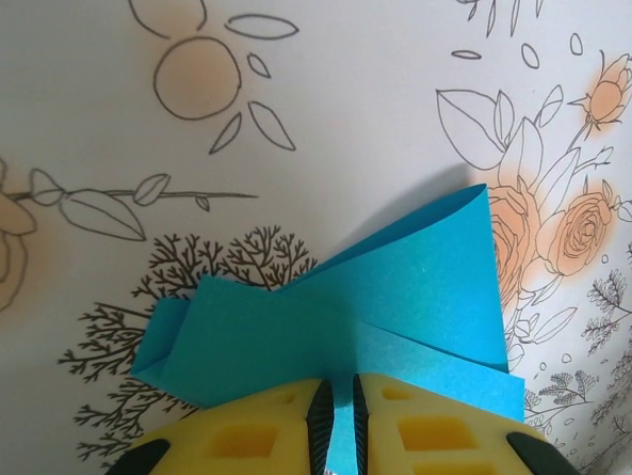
[request] Checking: how far is the point at (420, 129) from my camera right now? Tell me briefly.
[reply] 8.2 centimetres from the camera.
[request] what is distance of the point at (284, 219) to the camera
Tell me briefly.
[reply] Estimated at 7.4 centimetres.
[request] Looking at this photo, what's the depth of the point at (138, 56)? Tell me briefly.
[reply] 5.7 centimetres from the camera.
[request] Would the point at (261, 282) be farther from the viewpoint than the point at (612, 440)? Reply YES or NO.
[reply] NO
